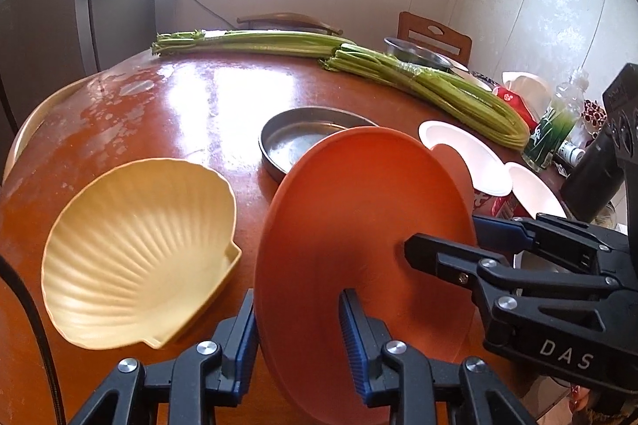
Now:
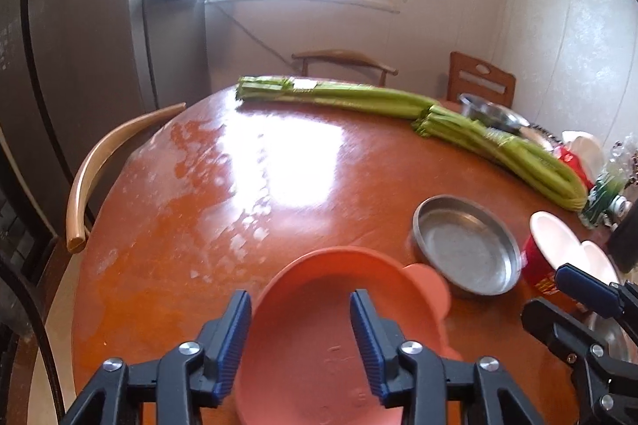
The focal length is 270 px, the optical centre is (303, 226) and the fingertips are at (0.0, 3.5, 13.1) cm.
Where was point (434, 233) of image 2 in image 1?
[293, 142]
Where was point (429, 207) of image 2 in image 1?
[293, 118]
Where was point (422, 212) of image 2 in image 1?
[281, 125]
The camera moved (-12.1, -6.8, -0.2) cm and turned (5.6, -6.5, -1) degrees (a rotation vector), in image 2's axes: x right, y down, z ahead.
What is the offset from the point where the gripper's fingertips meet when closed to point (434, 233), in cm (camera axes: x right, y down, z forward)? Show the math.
In image 1: (293, 142)
Lens distortion: too large to triangulate
Depth by eye: about 27.4 cm
Right of the camera: about 14.5 cm
Down from the camera: about 0.8 cm
Offset = (right, down, depth) - fingertips = (14.5, 0.8, 27.4) - (0.0, 3.5, 13.1) = (14.5, -2.7, 14.3) cm
Is that point where the fingertips would close? no
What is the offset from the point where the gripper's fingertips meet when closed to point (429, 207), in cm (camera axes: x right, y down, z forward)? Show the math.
In image 1: (293, 118)
Lens distortion: too large to triangulate
Depth by eye: about 28.6 cm
Right of the camera: about 14.5 cm
Down from the camera: about -2.2 cm
Offset = (right, down, depth) - fingertips = (14.5, -2.2, 28.6) - (0.0, 3.5, 13.1) = (14.5, -5.7, 15.5) cm
Is that point where the fingertips would close? no
